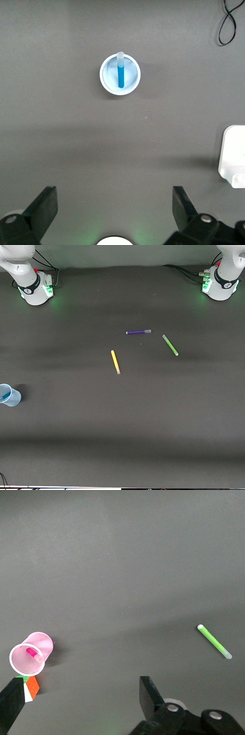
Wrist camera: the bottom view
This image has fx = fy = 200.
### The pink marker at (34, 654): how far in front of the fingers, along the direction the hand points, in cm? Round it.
35 centimetres

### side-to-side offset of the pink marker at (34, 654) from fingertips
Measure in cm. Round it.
Left: 15 centimetres

